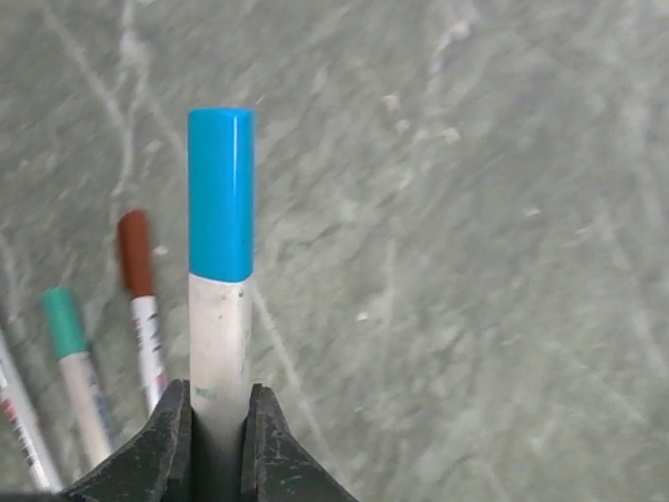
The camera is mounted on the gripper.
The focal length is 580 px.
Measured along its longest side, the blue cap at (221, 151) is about 2.9 centimeters.
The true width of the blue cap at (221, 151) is 1.1 centimeters.
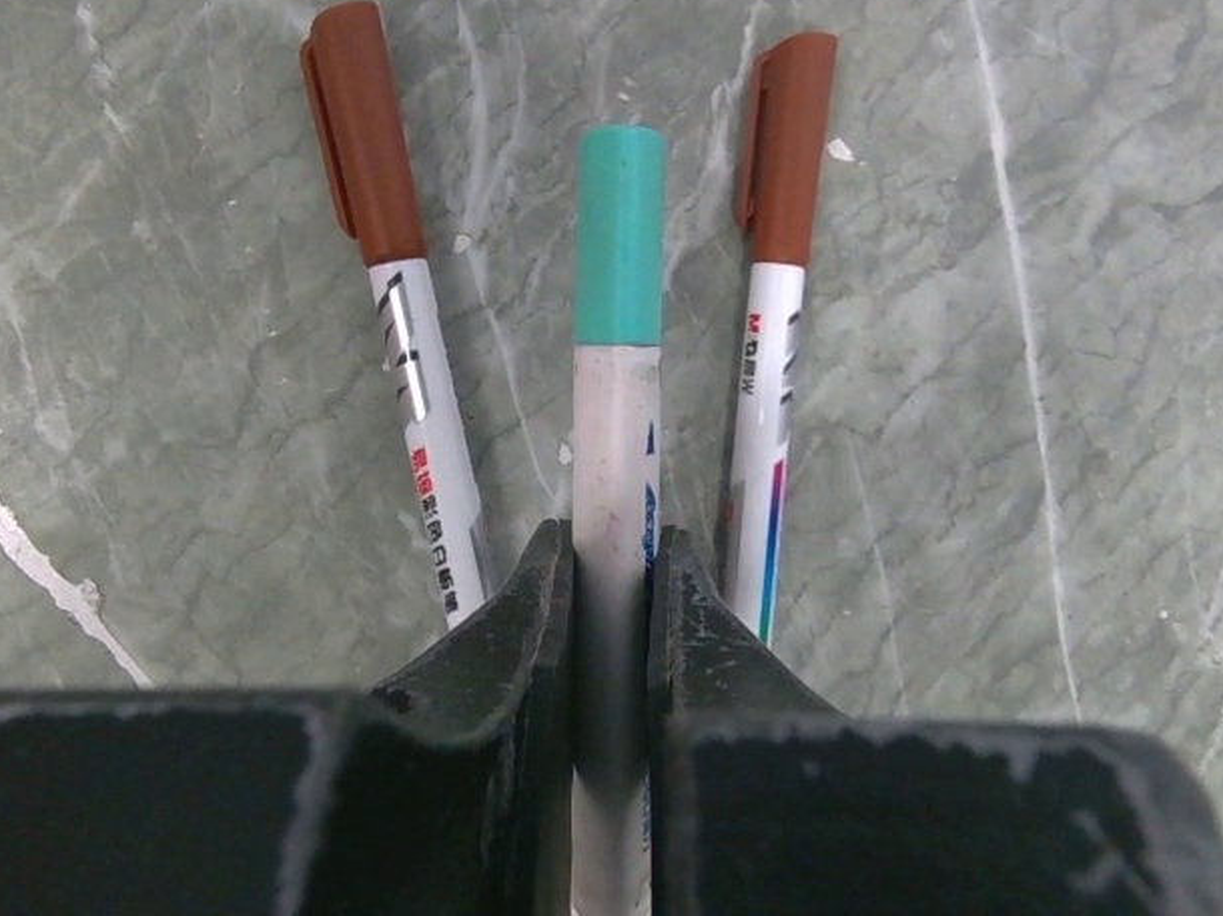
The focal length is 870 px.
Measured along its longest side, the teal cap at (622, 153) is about 2.9 centimeters.
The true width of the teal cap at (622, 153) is 1.1 centimeters.
